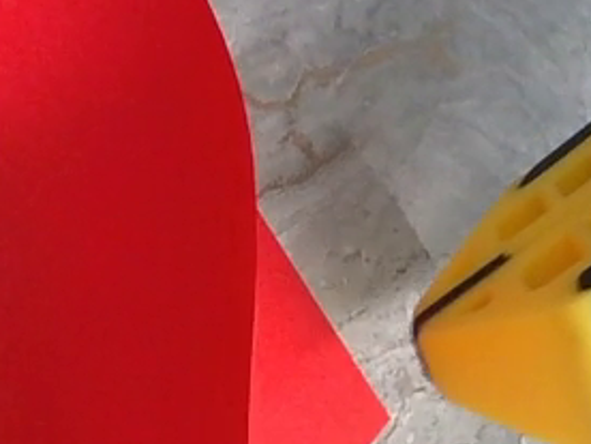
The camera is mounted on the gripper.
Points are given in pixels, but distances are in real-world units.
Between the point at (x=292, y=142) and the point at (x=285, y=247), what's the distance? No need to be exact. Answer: Roughly 0.02m
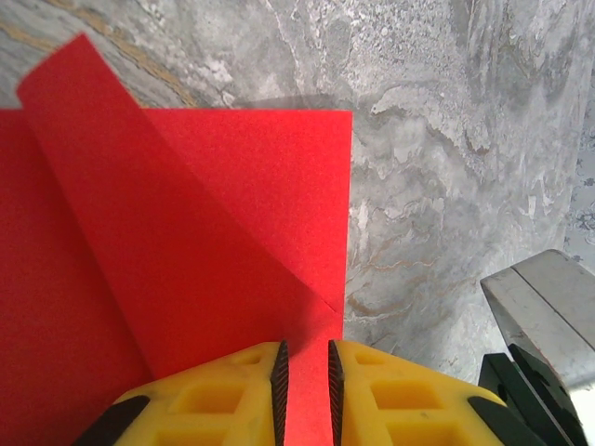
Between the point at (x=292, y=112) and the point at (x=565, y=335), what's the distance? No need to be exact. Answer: Roughly 0.08m
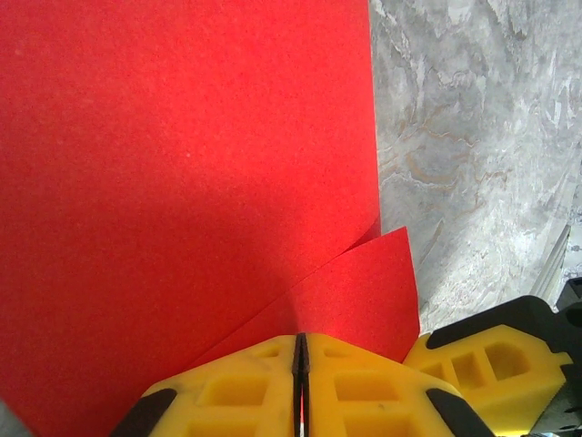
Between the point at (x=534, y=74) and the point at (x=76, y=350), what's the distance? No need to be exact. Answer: Roughly 0.27m
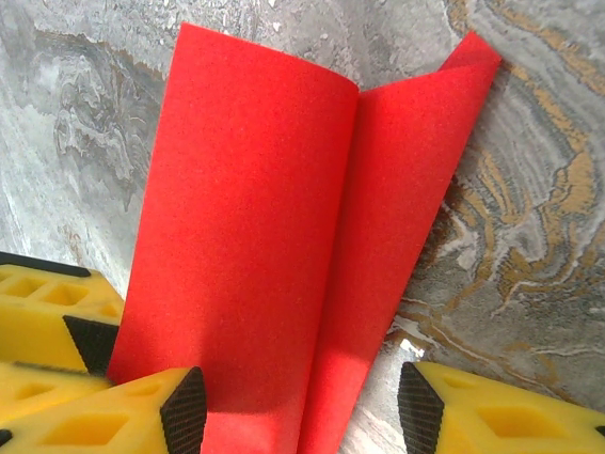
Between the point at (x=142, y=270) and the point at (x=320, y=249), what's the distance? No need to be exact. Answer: Roughly 0.04m
